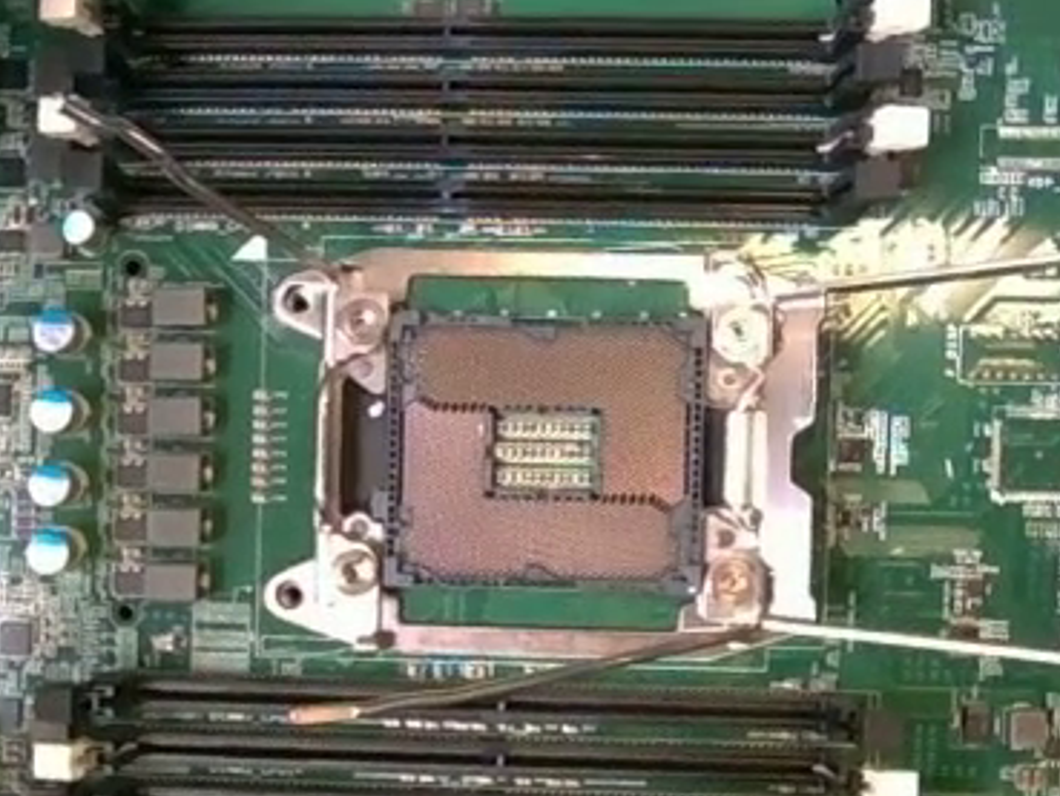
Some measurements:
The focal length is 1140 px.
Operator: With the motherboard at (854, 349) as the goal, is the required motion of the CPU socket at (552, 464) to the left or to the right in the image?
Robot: right
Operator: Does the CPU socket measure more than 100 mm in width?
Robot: nope
